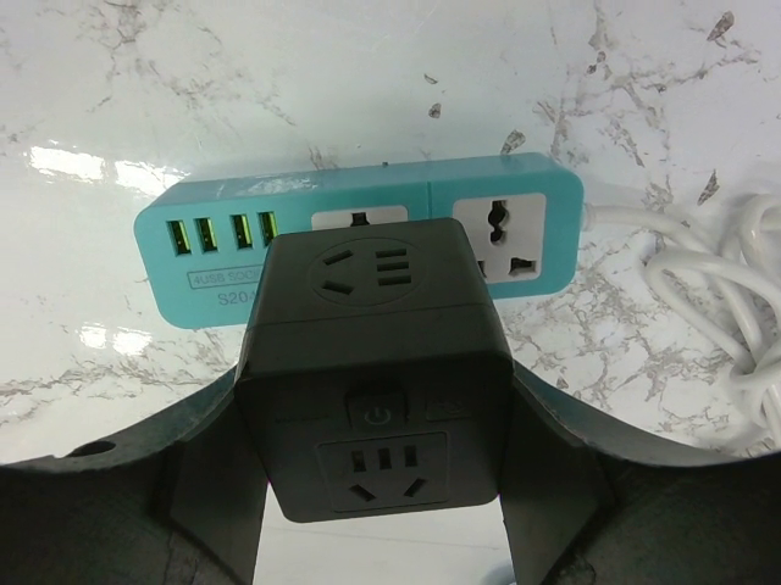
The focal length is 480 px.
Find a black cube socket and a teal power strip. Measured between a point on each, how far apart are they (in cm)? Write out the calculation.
Black cube socket: at (375, 371), depth ≈ 9.7 cm
Teal power strip: at (204, 234), depth ≈ 16.8 cm
Offset across the image ≈ 7.2 cm
Depth offset = 16.8 - 9.7 = 7.1 cm
Distance = √(offset across the image² + depth offset²) = √(7.2² + 7.1²) = 10.1 cm
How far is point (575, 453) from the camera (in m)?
0.076
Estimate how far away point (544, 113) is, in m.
0.185
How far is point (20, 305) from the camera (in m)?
0.204
